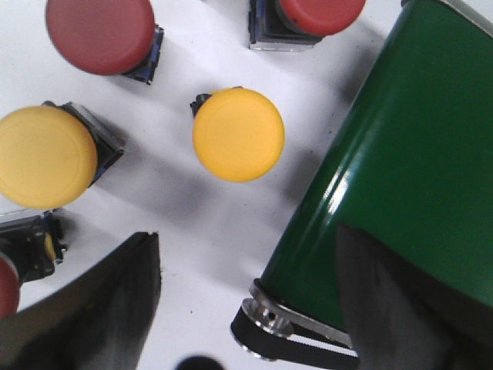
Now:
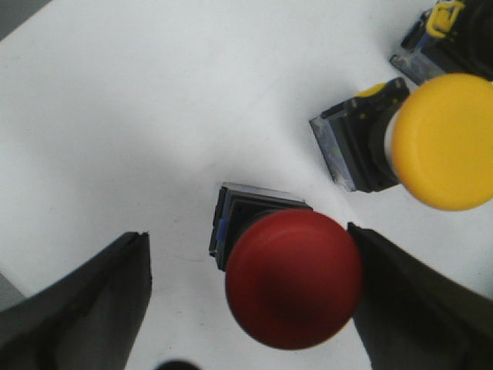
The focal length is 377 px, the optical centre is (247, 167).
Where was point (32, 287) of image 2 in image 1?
out of view
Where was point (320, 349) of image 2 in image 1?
hidden
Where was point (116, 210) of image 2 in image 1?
out of view
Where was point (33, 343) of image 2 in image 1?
on the gripper
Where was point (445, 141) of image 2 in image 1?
[19, 165]
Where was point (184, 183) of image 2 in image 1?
out of view
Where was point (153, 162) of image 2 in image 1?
out of view
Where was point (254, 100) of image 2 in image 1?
out of view
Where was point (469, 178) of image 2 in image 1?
[53, 183]
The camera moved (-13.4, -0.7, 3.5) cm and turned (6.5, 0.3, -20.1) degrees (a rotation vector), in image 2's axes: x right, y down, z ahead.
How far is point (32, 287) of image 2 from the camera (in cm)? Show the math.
Match in image 1: out of view, so can't triangulate
Depth by eye ≈ 16.4 cm
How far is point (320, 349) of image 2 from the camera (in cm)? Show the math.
Match in image 1: hidden, so can't triangulate
Depth by eye ≈ 18.7 cm
